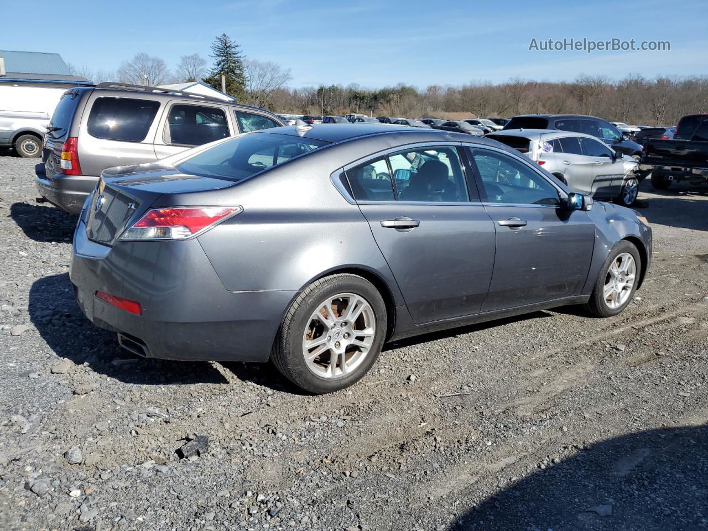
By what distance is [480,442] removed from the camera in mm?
3445

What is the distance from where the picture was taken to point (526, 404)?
12.9 ft

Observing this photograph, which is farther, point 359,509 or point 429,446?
point 429,446

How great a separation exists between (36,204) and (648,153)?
43.7 ft

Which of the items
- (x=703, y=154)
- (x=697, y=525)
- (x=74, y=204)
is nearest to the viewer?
(x=697, y=525)

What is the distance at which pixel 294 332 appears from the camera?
3645mm

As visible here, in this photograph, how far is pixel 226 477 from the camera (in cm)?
302

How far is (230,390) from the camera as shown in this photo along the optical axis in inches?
155

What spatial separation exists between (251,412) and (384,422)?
78cm

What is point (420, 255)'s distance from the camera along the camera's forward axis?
4113mm

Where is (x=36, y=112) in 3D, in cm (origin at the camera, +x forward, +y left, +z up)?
(1767, 903, 436)

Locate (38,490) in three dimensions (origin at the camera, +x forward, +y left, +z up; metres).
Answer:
(2.80, 1.42, -1.01)

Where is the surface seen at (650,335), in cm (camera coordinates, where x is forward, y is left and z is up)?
(533, -254, -60)

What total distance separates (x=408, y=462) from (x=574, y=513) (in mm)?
834

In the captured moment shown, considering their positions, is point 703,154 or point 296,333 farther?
point 703,154

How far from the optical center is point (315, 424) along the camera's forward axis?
3.58m

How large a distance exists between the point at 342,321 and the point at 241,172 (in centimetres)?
114

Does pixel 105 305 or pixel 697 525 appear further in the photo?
pixel 105 305

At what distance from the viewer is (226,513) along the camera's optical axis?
273 centimetres

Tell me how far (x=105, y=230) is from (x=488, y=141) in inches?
114

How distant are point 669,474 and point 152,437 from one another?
2.69 m

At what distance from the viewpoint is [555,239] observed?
4945 mm

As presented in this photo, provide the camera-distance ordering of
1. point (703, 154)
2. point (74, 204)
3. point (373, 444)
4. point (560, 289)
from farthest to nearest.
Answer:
point (703, 154) > point (74, 204) > point (560, 289) > point (373, 444)
